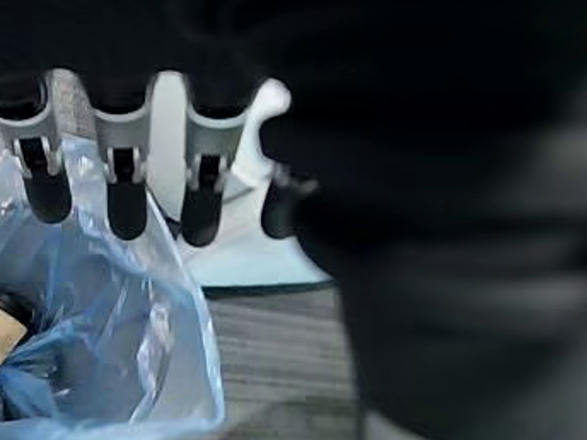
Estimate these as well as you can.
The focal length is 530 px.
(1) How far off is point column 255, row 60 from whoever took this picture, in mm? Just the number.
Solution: 66
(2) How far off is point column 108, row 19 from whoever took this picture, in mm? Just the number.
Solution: 78
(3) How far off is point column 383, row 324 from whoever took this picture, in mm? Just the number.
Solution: 61
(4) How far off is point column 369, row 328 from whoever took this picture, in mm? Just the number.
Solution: 63
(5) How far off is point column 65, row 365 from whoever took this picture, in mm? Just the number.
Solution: 563
